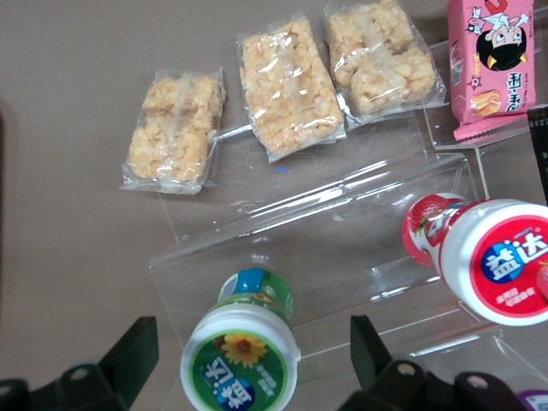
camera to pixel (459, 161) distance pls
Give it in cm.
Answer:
around 29.5 centimetres
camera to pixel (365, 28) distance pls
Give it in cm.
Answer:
around 26.2 centimetres
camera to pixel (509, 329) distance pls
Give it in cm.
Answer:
around 31.2 centimetres
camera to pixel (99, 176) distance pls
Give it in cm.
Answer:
around 31.7 centimetres
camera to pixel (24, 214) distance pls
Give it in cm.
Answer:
around 32.4 centimetres
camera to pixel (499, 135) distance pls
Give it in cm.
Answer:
around 22.4 centimetres
